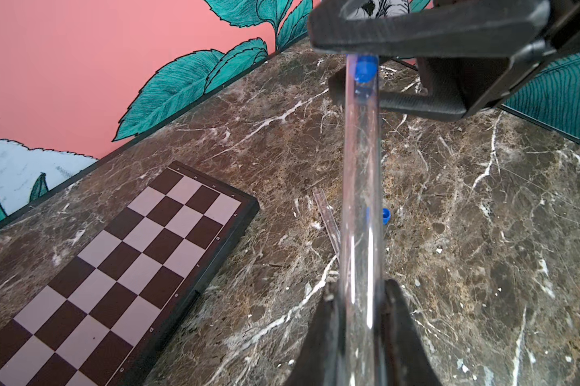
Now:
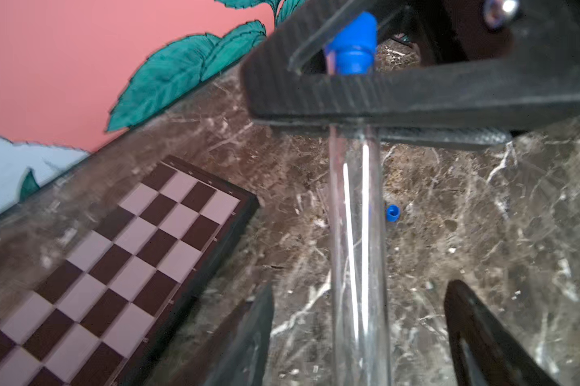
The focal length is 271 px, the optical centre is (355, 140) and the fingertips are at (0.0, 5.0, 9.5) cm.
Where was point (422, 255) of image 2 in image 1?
[411, 255]
